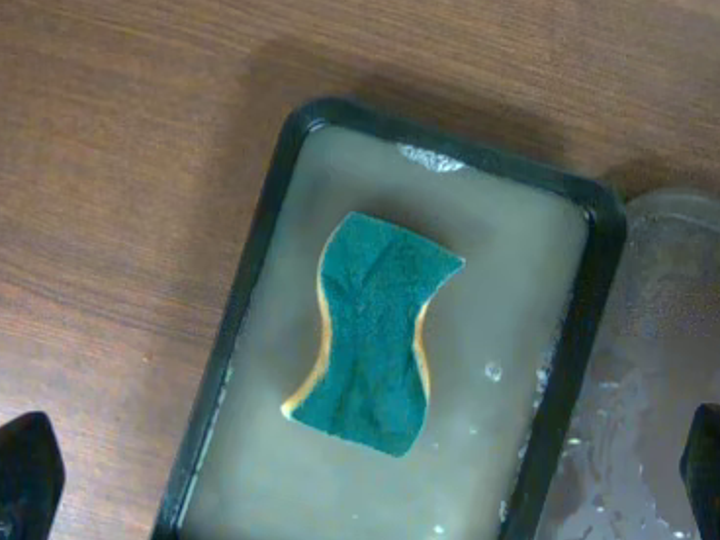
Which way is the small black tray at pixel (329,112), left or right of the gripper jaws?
Left.
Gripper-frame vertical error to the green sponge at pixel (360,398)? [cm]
15.4 cm down.
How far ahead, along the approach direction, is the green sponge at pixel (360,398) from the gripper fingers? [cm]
Approx. 18.2 cm.
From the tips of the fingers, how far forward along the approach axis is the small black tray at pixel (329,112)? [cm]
Approx. 28.0 cm.
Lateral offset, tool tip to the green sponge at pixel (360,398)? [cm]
0.8 cm left.
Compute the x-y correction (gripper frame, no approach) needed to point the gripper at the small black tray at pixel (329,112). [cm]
2.7 cm left, 3.2 cm down.
